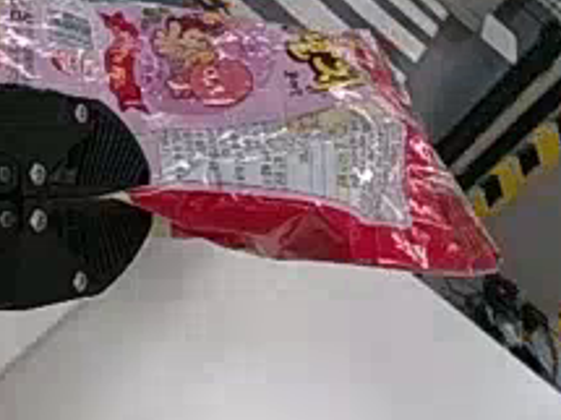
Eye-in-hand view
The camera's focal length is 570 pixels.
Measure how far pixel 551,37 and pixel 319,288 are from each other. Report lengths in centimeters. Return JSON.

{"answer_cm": 217.5}

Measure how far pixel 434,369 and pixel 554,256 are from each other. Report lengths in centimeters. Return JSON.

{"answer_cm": 190.1}

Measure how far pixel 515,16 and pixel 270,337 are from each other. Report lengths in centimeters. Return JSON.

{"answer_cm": 1022.2}

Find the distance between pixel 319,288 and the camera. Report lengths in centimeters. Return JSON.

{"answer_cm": 55.9}

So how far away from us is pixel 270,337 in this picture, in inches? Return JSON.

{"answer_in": 19.1}

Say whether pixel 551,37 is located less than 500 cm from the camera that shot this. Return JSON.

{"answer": true}

